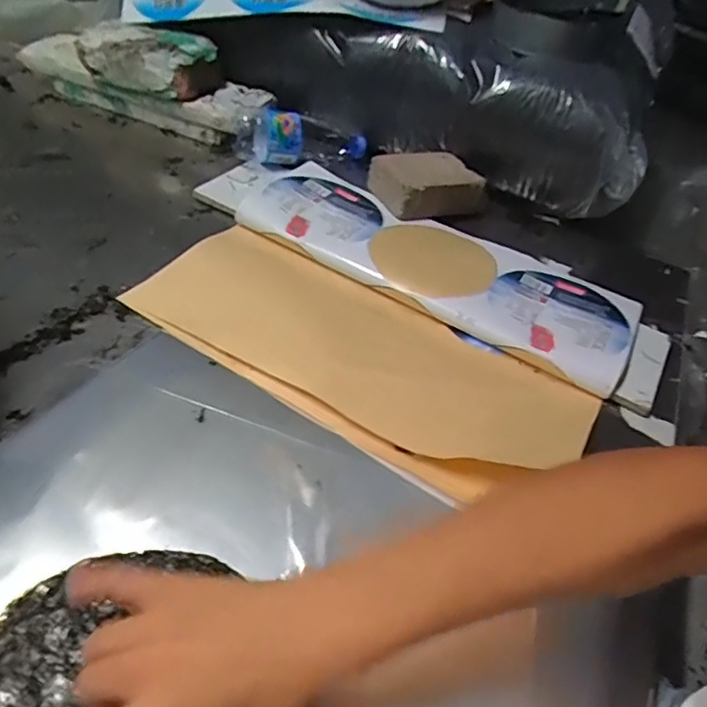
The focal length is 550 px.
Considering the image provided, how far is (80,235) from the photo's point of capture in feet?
2.22

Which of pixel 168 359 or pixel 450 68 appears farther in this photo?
pixel 450 68

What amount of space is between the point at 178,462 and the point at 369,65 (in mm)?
684

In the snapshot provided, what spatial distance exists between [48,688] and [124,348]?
312 mm

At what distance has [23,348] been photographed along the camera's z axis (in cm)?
53.7

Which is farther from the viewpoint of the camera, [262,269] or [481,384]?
[262,269]

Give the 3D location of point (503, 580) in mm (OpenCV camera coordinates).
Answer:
(76, 115, 280)

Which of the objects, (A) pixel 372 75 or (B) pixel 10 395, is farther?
(A) pixel 372 75

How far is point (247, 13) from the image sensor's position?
33.31 inches

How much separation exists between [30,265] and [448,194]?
0.53 meters

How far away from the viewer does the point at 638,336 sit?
637 millimetres

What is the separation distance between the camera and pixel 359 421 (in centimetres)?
50.0

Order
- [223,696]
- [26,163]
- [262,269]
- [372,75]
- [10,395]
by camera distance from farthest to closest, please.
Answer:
[372,75] > [26,163] > [262,269] > [10,395] > [223,696]

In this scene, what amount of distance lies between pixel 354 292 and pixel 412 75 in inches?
16.77

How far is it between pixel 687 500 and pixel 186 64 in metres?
0.85

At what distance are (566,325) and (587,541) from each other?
389mm

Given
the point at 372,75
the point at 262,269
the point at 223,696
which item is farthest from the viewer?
the point at 372,75

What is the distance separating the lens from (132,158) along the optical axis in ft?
2.72

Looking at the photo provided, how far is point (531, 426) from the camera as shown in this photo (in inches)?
20.97

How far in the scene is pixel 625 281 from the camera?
790mm

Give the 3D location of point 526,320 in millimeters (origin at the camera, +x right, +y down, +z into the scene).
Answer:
(195, -38, 626)

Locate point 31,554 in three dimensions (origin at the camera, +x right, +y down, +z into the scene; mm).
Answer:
(-234, 146, 401)

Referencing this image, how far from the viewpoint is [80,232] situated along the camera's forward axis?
679 mm
